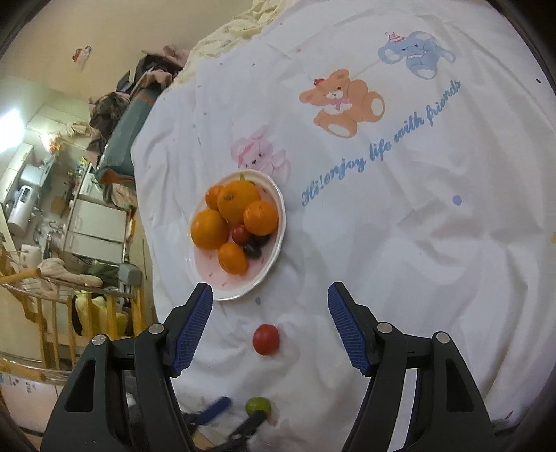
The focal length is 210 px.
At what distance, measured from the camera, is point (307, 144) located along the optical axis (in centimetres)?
26.1

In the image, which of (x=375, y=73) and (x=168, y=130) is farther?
(x=168, y=130)

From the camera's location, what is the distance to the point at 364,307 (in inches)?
3.47

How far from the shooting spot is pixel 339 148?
0.232 metres

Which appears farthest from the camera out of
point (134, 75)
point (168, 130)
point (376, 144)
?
point (134, 75)

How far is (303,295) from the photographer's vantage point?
0.752 feet

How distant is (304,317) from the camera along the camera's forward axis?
221 millimetres

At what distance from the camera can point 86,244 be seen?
1732mm

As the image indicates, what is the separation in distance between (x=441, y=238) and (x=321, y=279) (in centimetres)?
12.9

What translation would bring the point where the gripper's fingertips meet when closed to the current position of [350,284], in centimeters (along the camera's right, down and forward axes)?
(7.7, 1.4, 6.3)

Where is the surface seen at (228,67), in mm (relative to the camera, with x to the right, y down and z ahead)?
(-120, -467, 472)

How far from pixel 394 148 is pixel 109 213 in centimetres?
290.7

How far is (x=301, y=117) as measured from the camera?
10.95 inches

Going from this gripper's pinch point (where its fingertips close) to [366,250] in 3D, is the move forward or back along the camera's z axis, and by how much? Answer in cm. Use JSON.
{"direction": "forward", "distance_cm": 6.4}

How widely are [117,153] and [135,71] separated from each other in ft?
3.121

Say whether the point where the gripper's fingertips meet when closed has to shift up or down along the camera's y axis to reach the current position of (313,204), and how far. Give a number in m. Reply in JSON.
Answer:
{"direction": "up", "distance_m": 0.067}

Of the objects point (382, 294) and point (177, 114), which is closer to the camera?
point (382, 294)

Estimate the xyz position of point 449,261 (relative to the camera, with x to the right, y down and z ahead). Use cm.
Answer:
(15.9, 2.7, 14.0)

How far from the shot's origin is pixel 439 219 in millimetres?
153

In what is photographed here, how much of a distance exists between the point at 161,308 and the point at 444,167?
18.89 inches

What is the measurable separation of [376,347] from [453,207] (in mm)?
166

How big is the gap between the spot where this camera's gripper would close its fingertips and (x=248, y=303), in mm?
159

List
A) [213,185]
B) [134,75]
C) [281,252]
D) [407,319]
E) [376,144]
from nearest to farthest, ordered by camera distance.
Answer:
[407,319] < [376,144] < [281,252] < [213,185] < [134,75]

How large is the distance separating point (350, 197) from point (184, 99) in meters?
0.649

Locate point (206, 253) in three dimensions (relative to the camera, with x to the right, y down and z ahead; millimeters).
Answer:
(-106, 37, 345)

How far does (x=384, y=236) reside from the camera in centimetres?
19.0

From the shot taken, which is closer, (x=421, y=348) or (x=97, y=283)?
(x=421, y=348)
